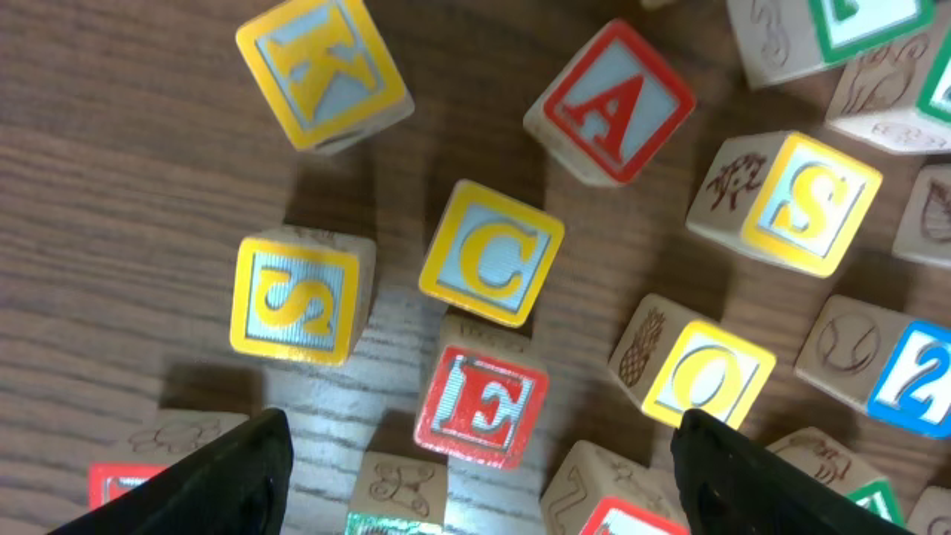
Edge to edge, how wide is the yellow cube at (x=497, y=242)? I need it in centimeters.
3.0 cm.
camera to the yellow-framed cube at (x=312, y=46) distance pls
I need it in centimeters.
10.9 cm.
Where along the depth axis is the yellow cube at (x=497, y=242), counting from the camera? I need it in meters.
0.121 m.
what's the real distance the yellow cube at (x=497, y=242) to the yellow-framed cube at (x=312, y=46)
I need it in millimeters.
62 mm.
